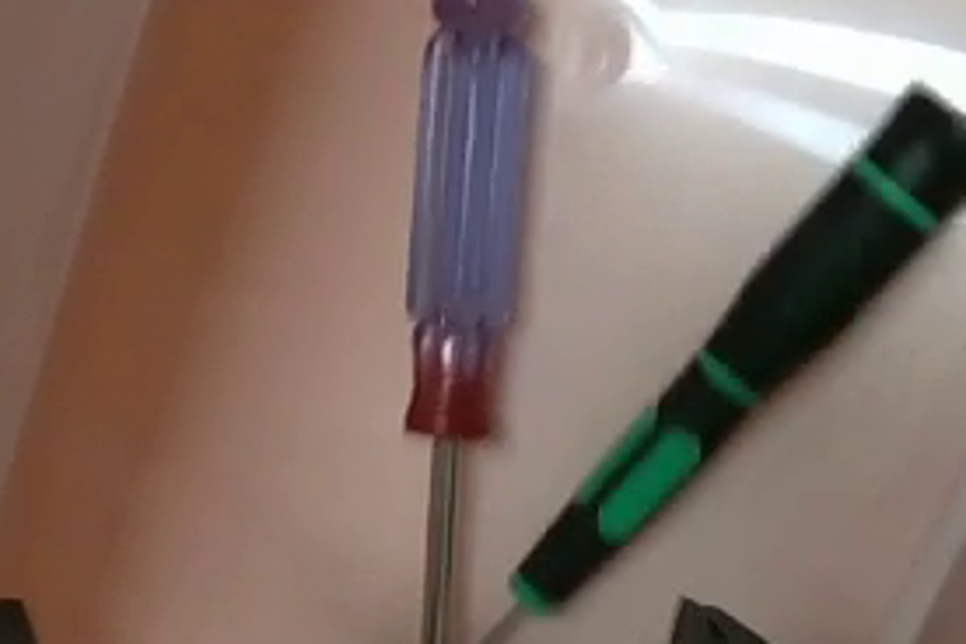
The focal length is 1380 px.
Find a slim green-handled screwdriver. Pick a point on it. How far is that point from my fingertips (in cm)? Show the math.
Where the fingertips would meet: at (348, 636), depth ≈ 14.9 cm
Slim green-handled screwdriver: at (932, 155), depth ≈ 18.7 cm
Ahead = object depth − fingertip depth = 18.7 − 14.9 = 3.8 cm
Right of the fingertips ≈ 7.8 cm
Down from the fingertips ≈ -6.1 cm
Straight-line distance = √(ahead² + right² + down²) = √(3.8² + 7.8² + (-6.1)²) = 10.6 cm
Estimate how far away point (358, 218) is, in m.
0.231
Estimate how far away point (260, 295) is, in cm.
23.9
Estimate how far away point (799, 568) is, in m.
0.210
